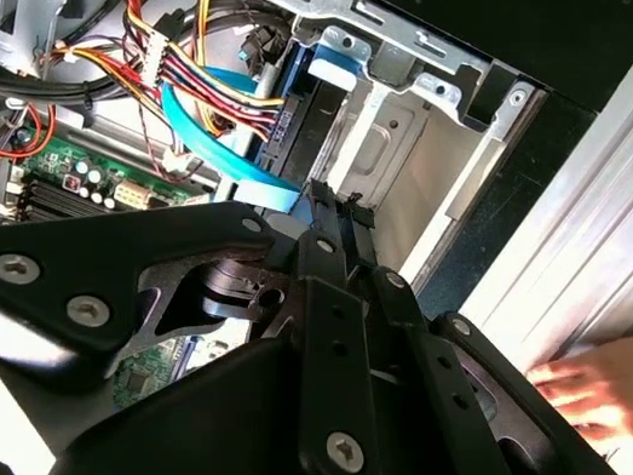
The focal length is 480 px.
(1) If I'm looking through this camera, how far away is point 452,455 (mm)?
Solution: Estimated at 71 mm.
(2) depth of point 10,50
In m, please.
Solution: That's 0.256 m.
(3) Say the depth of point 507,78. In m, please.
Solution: Somewhere near 0.157 m.
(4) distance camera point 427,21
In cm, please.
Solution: 14.5 cm.
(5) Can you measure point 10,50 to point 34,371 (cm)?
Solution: Approximately 25.9 cm.
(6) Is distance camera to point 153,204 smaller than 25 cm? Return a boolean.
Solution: False
